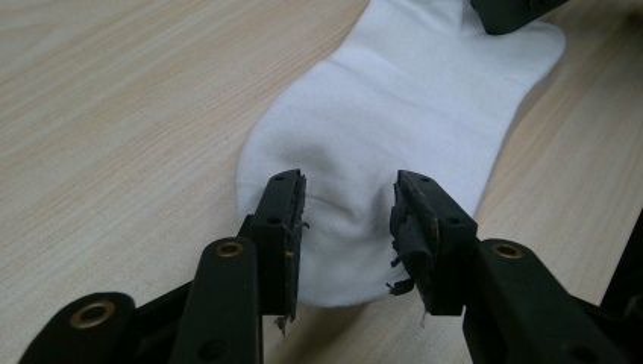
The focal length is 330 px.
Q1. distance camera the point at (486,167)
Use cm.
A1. About 13.2 centimetres from the camera.

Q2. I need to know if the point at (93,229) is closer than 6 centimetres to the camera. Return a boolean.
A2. false

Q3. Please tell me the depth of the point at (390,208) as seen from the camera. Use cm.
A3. The depth is 10.0 centimetres.

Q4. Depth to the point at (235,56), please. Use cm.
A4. About 14.6 centimetres.

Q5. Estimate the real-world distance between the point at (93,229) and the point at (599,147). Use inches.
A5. About 8.1 inches.

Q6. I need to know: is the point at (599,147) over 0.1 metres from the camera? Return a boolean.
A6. true

